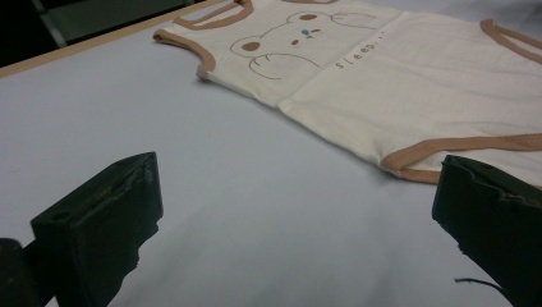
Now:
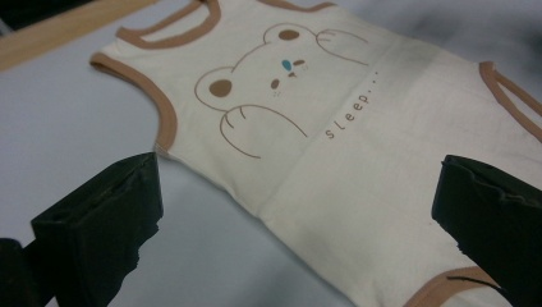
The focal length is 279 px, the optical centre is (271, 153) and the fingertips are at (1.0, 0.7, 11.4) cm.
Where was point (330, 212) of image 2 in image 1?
[337, 104]
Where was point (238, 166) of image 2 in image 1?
[262, 83]
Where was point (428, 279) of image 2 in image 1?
[423, 140]
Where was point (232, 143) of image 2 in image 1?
[257, 73]
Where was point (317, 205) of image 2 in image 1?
[326, 100]
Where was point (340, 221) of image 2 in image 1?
[346, 109]
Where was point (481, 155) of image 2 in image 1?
[480, 73]
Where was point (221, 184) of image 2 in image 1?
[247, 93]
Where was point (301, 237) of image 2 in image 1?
[311, 116]
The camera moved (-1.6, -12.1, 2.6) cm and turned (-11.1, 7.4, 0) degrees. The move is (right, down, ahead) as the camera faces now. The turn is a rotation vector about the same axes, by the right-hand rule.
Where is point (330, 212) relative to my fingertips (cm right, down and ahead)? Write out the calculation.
Match in image 1: (337, 104)
Lens distortion: small
With the camera's turn undone = (337, 104) rotated by (11.1, -7.4, 0) degrees = (302, 47)
Shift in y = 47 - 212 = -165 px
Pixels from centre = 47 - 153 = -106 px
Depth = (focal length × move down - pixels from centre × move ahead) / shift = (279 × (-12.1) - (-106) × 2.6) / (-165) = (-3375.9 - (-275.6)) / (-165) = -3100.3 / (-165) = 18.8 cm
Right of the camera = (x - centre x) × depth / focal length = (330 - 271) × 18.8 / 279 = 4.0 cm
Down from the camera = (y - centre y) × depth / focal length = (212 - 153) × 18.8 / 279 = 4.0 cm
From the fingertips = (right, down, depth) - fingertips = (4.0, 4.0, 18.8) - (1.0, 0.7, 11.4) = (3.0, 3.3, 7.4) cm
Between the fingers? no
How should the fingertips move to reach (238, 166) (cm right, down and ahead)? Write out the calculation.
Match in image 1: (262, 83)
Lens distortion: small
With the camera's turn undone = (262, 83) rotated by (11.1, -7.4, 0) degrees = (223, 20)
Shift in y = 20 - 166 = -146 px
Pixels from centre = 20 - 153 = -133 px
Depth = (focal length × move down - pixels from centre × move ahead) / shift = (279 × (-12.1) - (-133) × 2.6) / (-146) = (-3375.9 - (-345.8)) / (-146) = -3030.1 / (-146) = 20.8 cm
Right of the camera = (x - centre x) × depth / focal length = (238 - 271) × 20.8 / 279 = -2.5 cm
Down from the camera = (y - centre y) × depth / focal length = (166 - 153) × 20.8 / 279 = 1.0 cm
From the fingertips = (right, down, depth) - fingertips = (-2.5, 1.0, 20.8) - (1.0, 0.7, 11.4) = (-3.5, 0.3, 9.4) cm
Between the fingers? no
